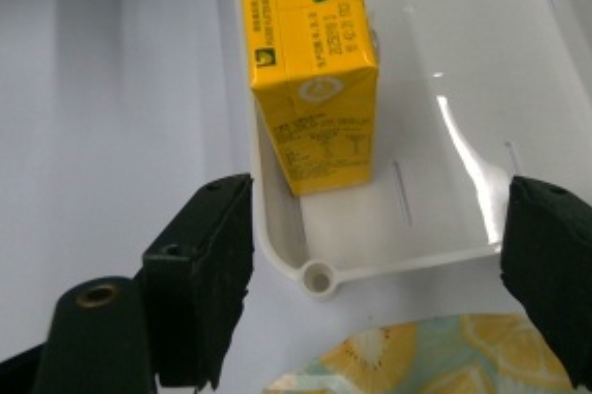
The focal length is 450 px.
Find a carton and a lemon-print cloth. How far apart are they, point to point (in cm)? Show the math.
Carton: at (311, 57), depth ≈ 14.2 cm
Lemon-print cloth: at (415, 376), depth ≈ 16.3 cm
Gap in the image plane ≈ 11.6 cm
Depth gap = 16.3 − 14.2 = 2.1 cm
Total distance = √(gap in the image plane² + depth gap²) = √(11.6² + 2.1²) = 11.8 cm
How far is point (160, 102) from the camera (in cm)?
26.7
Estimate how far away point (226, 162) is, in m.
0.25
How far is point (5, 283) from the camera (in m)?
0.23
